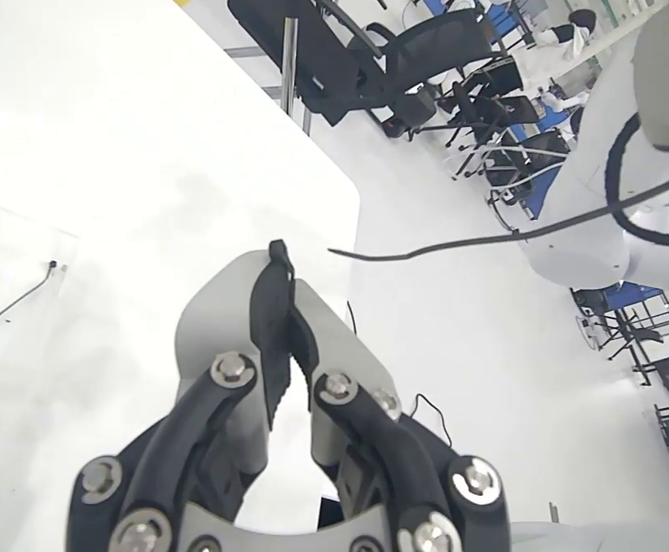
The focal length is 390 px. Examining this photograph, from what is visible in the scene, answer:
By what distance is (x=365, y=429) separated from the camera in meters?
0.08

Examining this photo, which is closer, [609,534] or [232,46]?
[609,534]

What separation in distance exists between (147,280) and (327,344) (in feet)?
0.81

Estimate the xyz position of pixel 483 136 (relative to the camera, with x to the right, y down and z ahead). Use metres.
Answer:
(1.242, -1.174, 3.428)

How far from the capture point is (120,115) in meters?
0.34

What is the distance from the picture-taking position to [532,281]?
3894mm

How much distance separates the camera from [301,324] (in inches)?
4.27

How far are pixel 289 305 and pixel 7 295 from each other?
0.22m

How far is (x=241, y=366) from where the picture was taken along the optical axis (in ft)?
0.28

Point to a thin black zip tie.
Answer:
(394, 258)

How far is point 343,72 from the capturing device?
120.2cm

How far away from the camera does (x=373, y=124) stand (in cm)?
277.5

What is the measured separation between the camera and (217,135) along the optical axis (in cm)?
43.7

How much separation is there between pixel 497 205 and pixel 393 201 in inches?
76.82

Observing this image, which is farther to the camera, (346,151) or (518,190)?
(518,190)

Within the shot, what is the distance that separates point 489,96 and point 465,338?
2.05 metres

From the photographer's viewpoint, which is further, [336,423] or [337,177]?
[337,177]

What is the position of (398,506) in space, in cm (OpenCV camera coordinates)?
(1.1, 3.8, 6.5)
